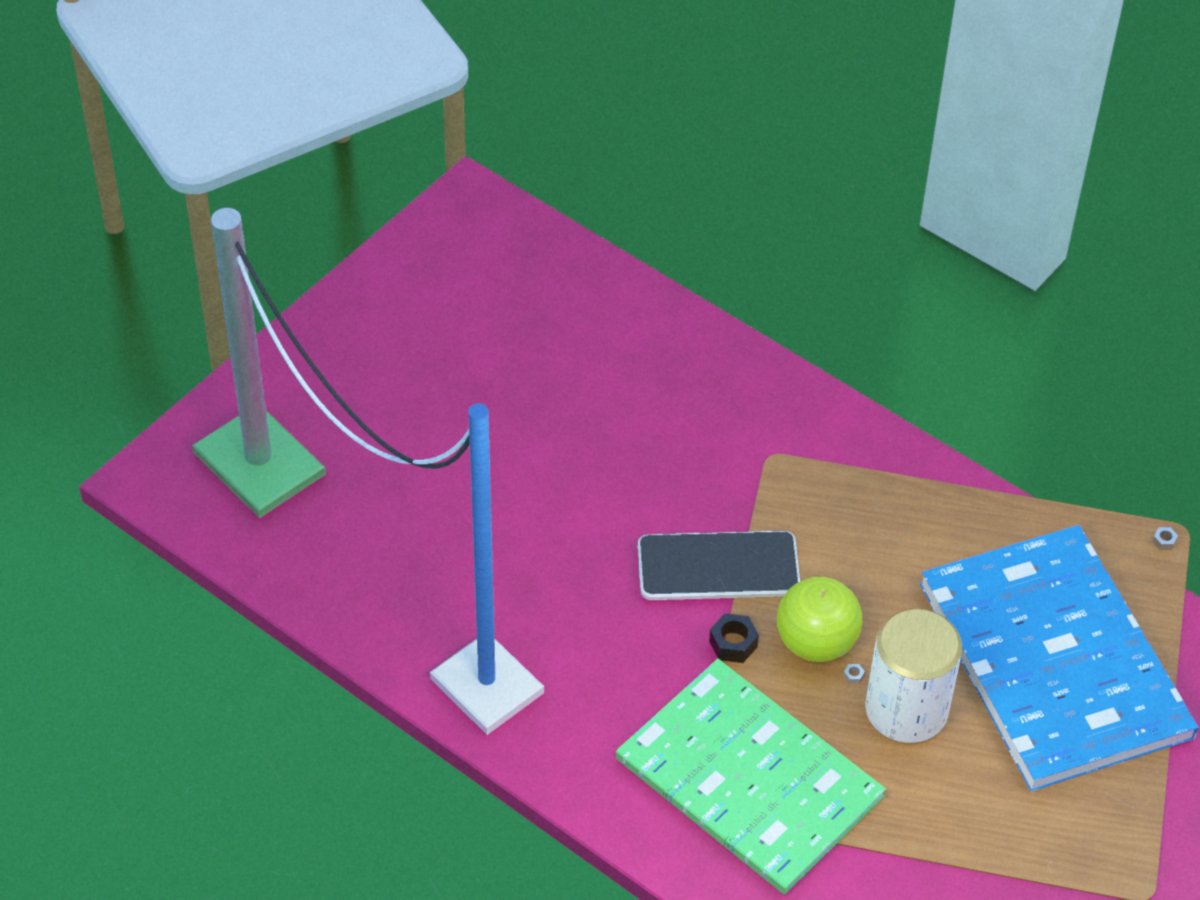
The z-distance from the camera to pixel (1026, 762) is 7.8ft.
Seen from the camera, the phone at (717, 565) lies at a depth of 8.2ft.
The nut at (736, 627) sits 8.1ft from the camera.
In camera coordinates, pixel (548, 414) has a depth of 8.6ft.
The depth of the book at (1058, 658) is 8.0ft.
